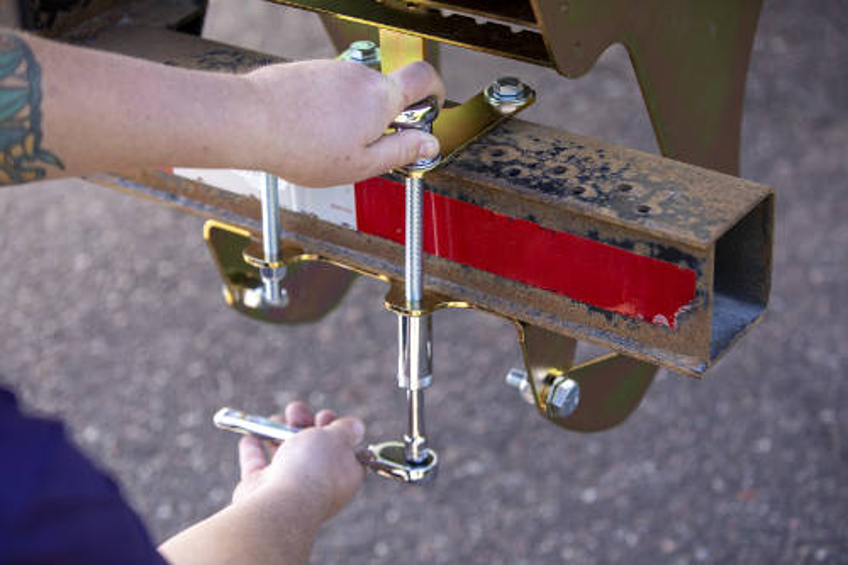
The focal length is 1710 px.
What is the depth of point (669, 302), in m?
1.349
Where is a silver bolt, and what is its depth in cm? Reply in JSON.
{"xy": [272, 245], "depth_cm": 150.0}
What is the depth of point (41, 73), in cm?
121.1
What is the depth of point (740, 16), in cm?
157.8
